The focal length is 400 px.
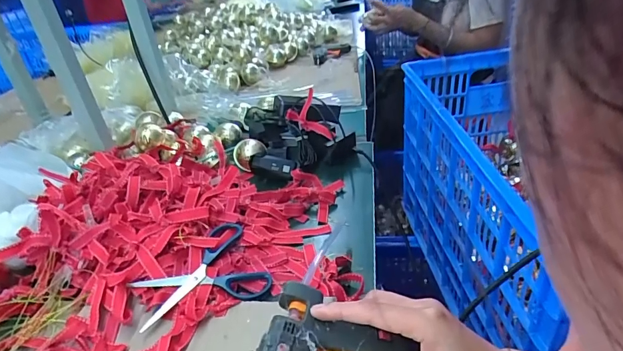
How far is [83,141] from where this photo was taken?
78.7 centimetres

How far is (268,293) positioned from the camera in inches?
18.66

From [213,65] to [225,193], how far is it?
61.7 cm

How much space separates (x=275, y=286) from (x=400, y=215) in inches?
37.58

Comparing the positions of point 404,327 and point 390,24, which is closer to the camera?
point 404,327

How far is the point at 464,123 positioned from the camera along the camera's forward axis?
3.224ft

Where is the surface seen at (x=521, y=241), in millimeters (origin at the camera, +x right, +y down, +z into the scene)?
(269, 85, 514)

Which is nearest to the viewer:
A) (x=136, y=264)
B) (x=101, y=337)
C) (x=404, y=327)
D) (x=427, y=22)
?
(x=404, y=327)

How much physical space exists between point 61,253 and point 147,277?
123mm

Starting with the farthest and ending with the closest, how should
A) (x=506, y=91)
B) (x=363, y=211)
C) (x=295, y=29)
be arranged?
(x=295, y=29) > (x=506, y=91) > (x=363, y=211)

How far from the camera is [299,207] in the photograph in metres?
0.594

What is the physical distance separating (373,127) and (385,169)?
144mm

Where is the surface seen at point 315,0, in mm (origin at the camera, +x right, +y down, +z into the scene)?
(16, -763, 1747)

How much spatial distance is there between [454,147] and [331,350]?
0.483 metres

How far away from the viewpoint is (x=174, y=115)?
2.750 ft

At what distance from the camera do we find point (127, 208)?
1.679ft

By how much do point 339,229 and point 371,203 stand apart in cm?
7.5

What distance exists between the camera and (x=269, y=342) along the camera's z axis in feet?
0.976

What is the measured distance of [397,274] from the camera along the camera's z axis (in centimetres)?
106.2

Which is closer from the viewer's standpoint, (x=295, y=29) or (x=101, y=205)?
(x=101, y=205)

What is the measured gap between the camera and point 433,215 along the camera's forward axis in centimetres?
85.0

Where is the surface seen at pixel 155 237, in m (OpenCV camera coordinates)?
(-0.195, 0.078, 0.498)
